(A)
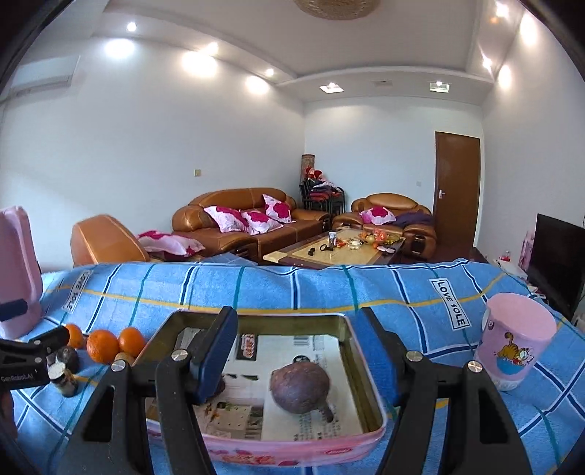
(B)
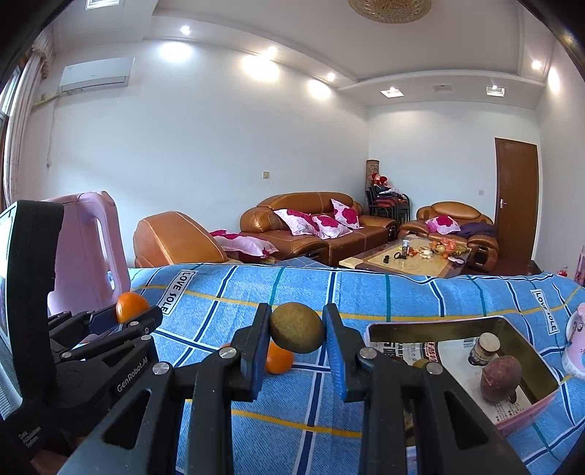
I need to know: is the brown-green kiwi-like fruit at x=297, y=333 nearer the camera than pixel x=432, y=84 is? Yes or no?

yes

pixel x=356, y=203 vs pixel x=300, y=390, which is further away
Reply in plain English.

In this photo, of pixel x=356, y=203 and pixel x=300, y=390, the more distant one is pixel x=356, y=203.

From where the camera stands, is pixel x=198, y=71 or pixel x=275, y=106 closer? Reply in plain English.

Comparing pixel x=198, y=71 and pixel x=275, y=106, the smaller distance from the camera belongs to pixel x=198, y=71.

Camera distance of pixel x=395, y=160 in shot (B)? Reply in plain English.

The depth of pixel x=395, y=160 in shot (B) is 3.71m.

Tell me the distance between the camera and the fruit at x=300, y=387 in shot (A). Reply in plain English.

The fruit at x=300, y=387 in shot (A) has a depth from the camera of 0.15m.

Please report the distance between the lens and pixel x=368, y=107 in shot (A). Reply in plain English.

Pixel x=368, y=107 in shot (A) has a depth from the camera of 3.44m.

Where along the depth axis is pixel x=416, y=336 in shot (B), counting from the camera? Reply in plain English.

Pixel x=416, y=336 in shot (B) lies at roughly 0.22m from the camera.

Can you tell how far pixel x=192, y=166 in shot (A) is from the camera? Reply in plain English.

The camera is separated from pixel x=192, y=166 in shot (A) by 2.34m.

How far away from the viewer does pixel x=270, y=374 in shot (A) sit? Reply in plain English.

The estimated depth of pixel x=270, y=374 in shot (A) from the camera is 0.20m.

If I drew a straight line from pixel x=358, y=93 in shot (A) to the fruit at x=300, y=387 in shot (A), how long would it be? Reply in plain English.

The distance of pixel x=358, y=93 in shot (A) from the fruit at x=300, y=387 in shot (A) is about 4.58m.

